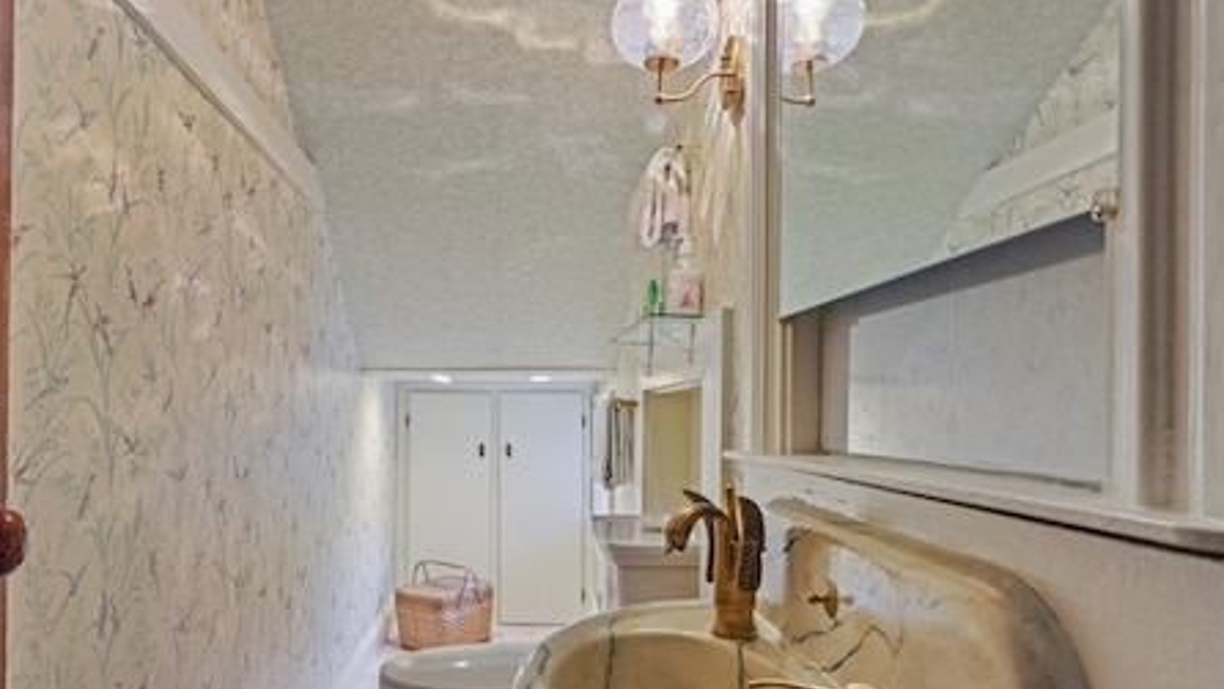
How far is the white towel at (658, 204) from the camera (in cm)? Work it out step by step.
Edges: (661, 147), (661, 247)
Actual span ≈ 23.9 cm
Apparent span = 247 - 147 = 100 px
Focal length ≈ 720 px
Depth = focal length · actual span / apparent span = 720 · 23.9 / 100 = 172.1 cm
